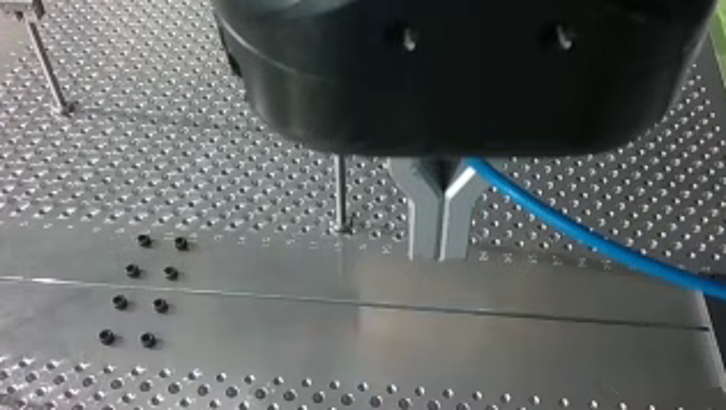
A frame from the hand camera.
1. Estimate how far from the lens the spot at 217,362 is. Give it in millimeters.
507 mm
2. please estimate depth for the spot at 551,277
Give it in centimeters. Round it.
56 cm
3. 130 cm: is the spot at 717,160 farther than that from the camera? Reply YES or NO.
NO
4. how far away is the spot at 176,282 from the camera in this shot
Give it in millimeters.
554 mm
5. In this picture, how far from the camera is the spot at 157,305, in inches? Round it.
21 in
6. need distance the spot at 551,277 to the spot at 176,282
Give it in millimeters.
297 mm
